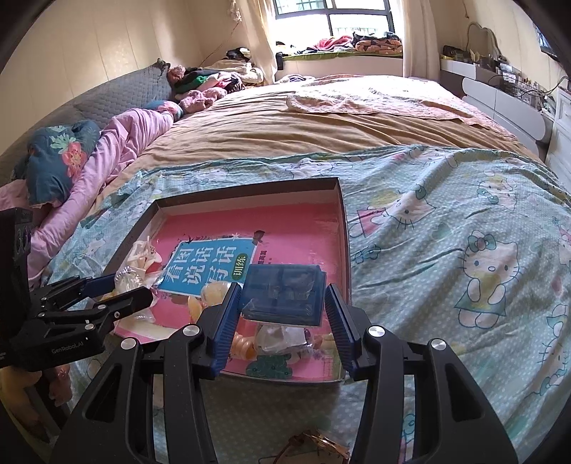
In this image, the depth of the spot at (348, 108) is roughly 56.2 cm.
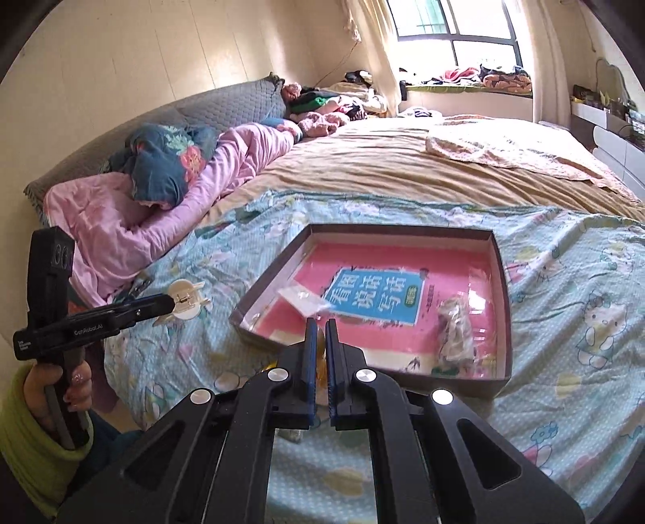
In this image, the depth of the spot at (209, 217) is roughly 75.9 cm.
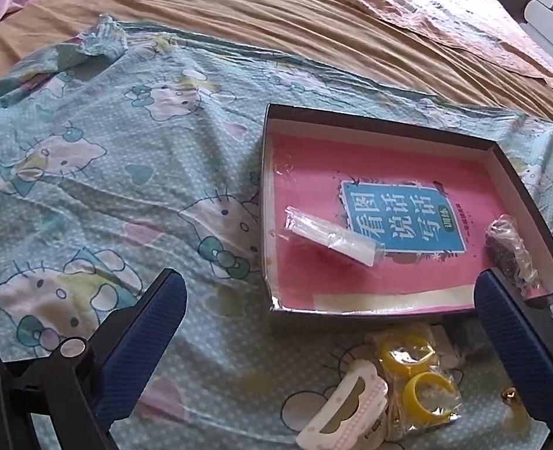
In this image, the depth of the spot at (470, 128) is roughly 46.7 cm.
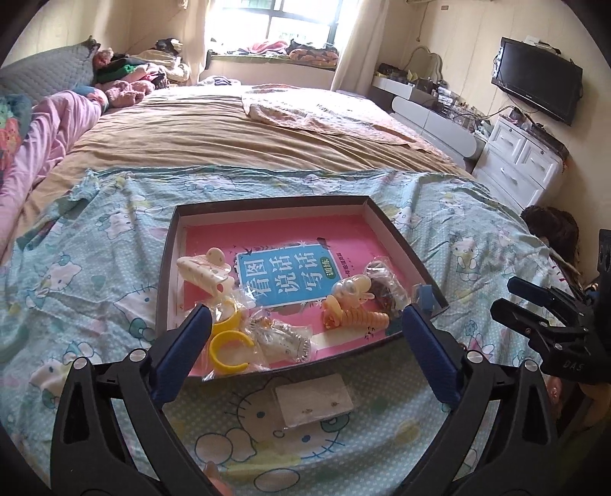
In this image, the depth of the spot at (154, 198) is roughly 34.8 cm.
